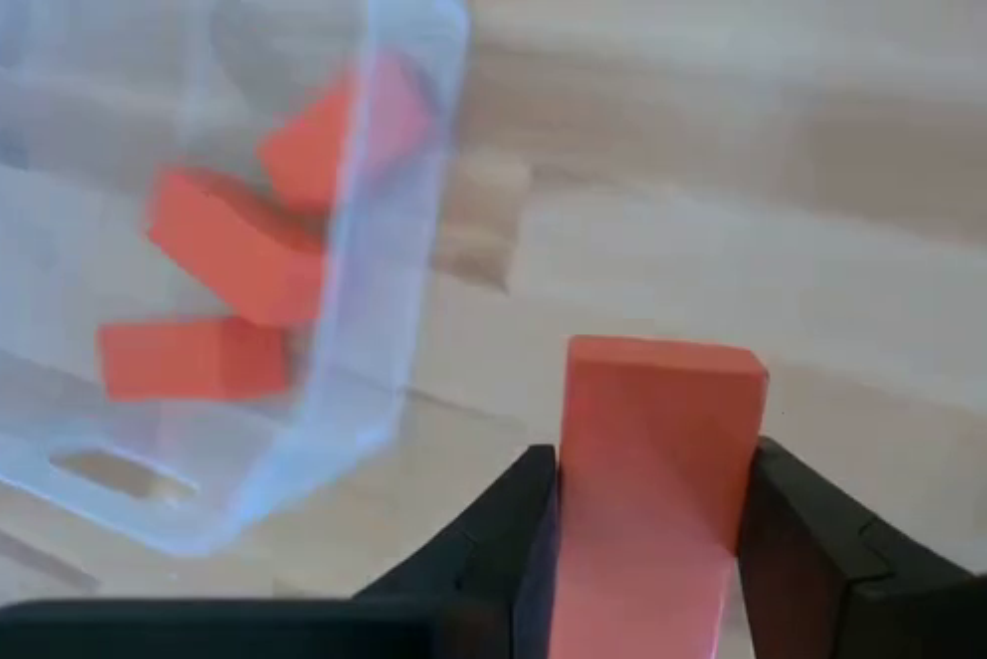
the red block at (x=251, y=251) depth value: 218 mm
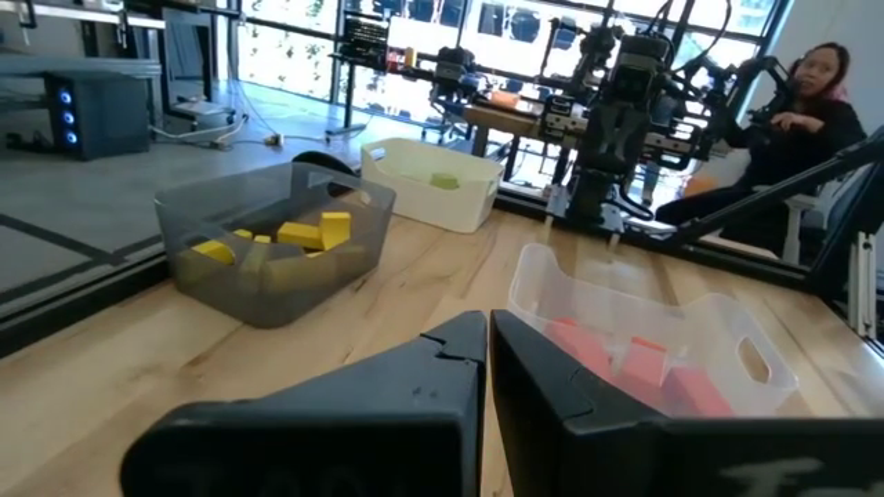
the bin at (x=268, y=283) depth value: 342 mm
